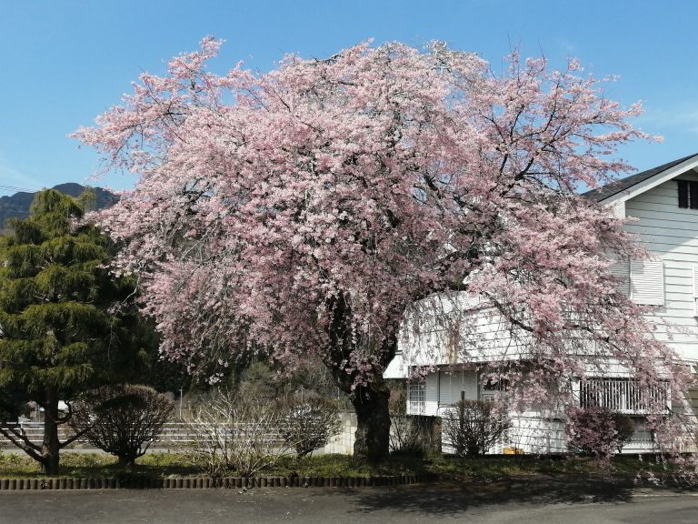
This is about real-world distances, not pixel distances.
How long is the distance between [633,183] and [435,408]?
1030cm

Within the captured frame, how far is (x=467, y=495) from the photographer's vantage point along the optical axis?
42.4 feet

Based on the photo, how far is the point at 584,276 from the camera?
1205cm

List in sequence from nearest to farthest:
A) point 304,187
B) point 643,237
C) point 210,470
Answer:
1. point 304,187
2. point 210,470
3. point 643,237

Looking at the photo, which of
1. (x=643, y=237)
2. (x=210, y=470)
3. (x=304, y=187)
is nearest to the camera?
(x=304, y=187)

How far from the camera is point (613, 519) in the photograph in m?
11.0

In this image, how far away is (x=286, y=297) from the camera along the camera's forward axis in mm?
12000

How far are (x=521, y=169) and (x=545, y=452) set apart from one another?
832 cm

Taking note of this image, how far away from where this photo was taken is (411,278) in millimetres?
12172

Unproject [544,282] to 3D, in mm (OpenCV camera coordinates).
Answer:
(3200, 334, 11977)

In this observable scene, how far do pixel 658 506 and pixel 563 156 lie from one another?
21.5 ft

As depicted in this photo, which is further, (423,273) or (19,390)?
(19,390)

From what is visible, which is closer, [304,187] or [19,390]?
[304,187]

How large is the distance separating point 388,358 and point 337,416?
3761mm

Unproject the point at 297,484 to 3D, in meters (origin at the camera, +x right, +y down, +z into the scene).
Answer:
(-0.93, 4.01, 13.23)

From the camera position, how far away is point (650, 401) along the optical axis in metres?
13.5

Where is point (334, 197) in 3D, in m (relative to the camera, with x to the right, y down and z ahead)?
(-0.23, -0.99, 11.36)

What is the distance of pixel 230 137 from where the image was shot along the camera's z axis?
1189 centimetres

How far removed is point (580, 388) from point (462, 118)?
25.0 feet

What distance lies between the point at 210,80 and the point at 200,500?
25.0 ft

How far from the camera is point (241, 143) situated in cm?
1191

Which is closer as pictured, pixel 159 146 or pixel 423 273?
pixel 423 273

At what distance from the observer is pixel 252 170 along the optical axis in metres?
11.5
